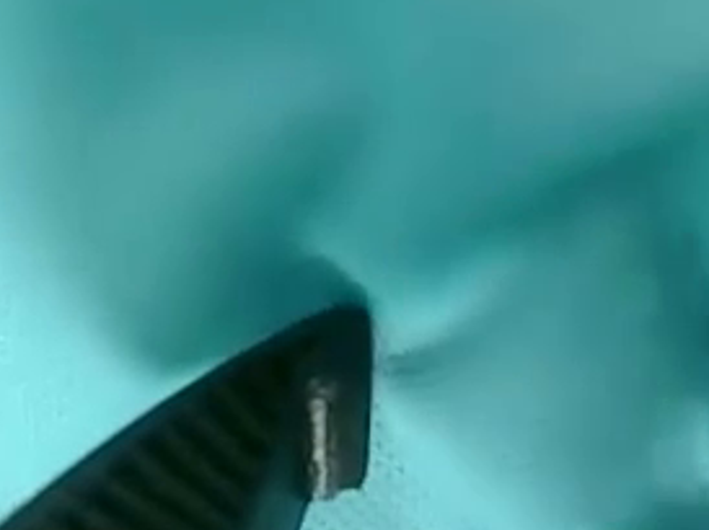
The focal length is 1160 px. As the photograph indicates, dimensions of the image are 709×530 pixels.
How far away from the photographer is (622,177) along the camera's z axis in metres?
0.114

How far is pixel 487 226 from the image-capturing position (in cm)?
12.0

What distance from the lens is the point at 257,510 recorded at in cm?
10.3

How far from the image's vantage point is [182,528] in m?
0.099

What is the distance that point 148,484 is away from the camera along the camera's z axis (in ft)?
0.338

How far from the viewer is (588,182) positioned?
0.378 ft

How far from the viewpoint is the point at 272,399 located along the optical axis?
11.4 centimetres

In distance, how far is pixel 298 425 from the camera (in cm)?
11.7

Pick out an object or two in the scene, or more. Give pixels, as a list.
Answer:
- bunched teal shirt [102,47]
